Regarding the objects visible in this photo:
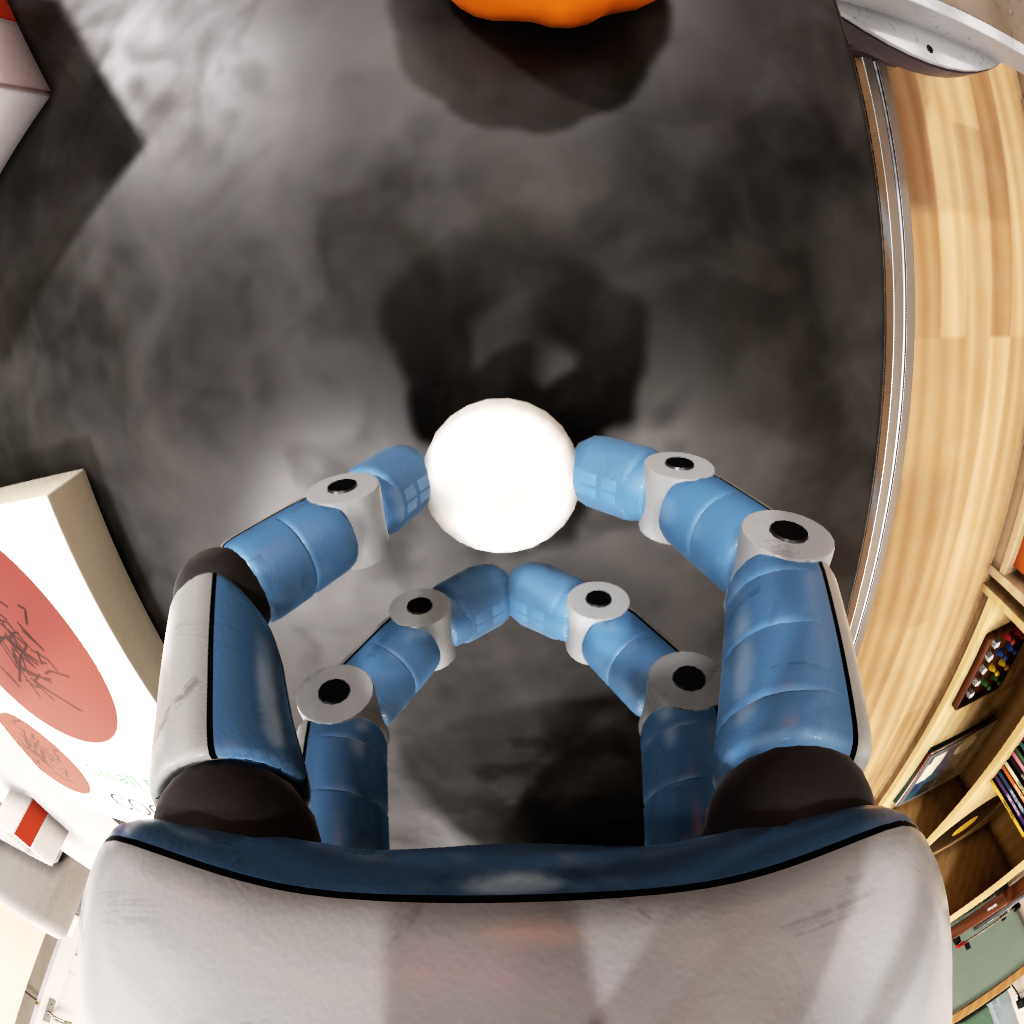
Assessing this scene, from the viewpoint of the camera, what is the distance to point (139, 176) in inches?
3.87

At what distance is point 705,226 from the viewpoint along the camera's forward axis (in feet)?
0.374

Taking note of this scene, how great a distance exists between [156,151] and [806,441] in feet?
0.732

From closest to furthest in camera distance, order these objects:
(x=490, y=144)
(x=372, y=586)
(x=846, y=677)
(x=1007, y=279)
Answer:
(x=846, y=677)
(x=490, y=144)
(x=372, y=586)
(x=1007, y=279)

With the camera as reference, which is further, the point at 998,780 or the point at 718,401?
the point at 998,780

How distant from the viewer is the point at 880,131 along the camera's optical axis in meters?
0.377

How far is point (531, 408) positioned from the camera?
0.119 m

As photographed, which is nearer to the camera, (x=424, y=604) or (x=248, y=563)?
(x=248, y=563)

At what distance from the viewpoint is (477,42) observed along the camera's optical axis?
90mm

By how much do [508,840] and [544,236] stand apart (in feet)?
0.990

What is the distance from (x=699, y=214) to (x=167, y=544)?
8.12 inches

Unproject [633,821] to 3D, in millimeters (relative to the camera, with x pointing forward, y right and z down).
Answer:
(250, 71, 181)

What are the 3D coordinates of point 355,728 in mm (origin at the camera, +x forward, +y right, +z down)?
(90, -31, 43)

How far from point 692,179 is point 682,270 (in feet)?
0.086

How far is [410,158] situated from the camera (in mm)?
105

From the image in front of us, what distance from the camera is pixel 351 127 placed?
0.328 feet

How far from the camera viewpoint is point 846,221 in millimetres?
110

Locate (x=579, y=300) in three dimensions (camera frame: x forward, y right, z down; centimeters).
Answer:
(12.5, 1.8, -5.6)

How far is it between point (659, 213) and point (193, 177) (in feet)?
0.432

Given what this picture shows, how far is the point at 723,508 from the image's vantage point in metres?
0.088

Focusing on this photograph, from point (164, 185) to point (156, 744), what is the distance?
149 millimetres

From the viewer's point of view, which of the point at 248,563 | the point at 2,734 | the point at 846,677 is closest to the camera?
the point at 846,677

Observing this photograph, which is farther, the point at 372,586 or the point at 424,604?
the point at 372,586
